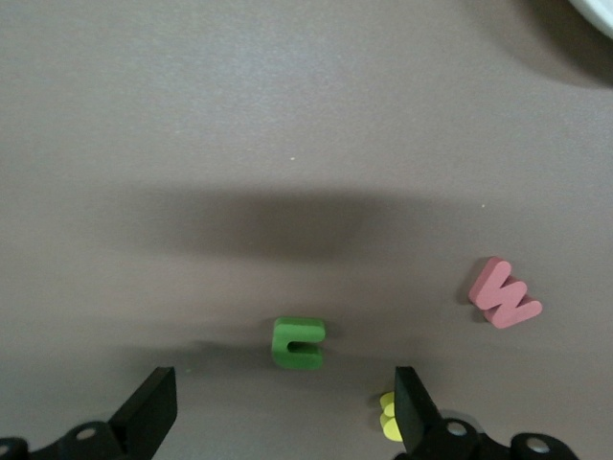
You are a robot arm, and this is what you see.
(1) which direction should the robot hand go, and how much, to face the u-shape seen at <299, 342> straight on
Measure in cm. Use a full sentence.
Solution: Aiming the tool tip at the u-shape seen at <299, 342> without moving forward requires 0.5 cm right and 0.8 cm up.
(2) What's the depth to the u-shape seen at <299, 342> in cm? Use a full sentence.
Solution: The u-shape seen at <299, 342> has a depth from the camera of 18.2 cm.
